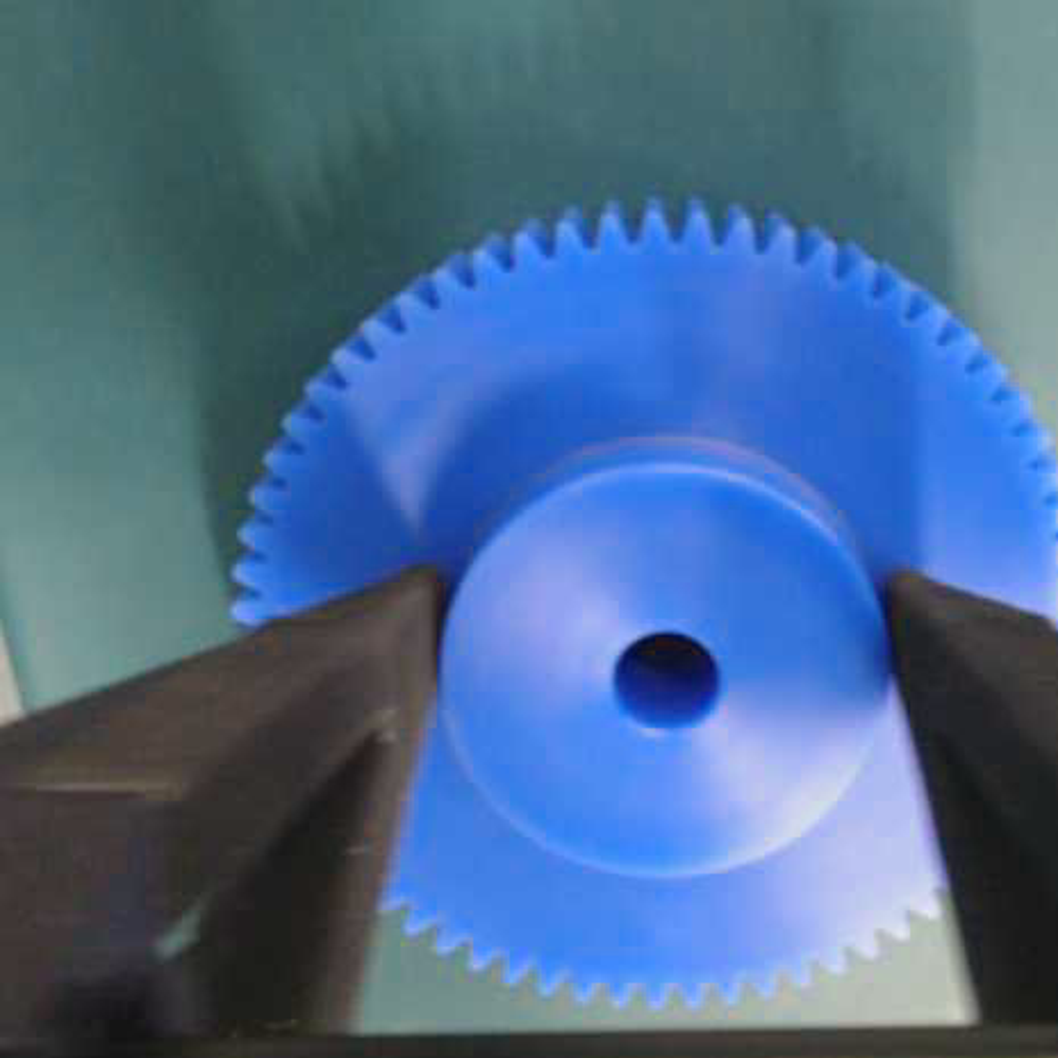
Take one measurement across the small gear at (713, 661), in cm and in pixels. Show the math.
True size ≈ 9.9 cm
Opposite edges: (486, 240), (871, 953)
Apparent size = √((871 − 486)² + (953 − 240)²) = 810 px
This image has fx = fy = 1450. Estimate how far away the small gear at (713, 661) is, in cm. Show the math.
Distance = focal length × true size ÷ apparent size = 1450 × 9.9 ÷ 810 = 17.7 cm
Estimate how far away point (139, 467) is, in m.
0.187
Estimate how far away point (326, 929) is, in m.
0.132
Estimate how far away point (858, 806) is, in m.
0.175
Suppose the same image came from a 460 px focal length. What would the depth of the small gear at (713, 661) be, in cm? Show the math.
Distance = focal length × true size ÷ apparent size = 460 × 9.9 ÷ 810 = 5.6 cm
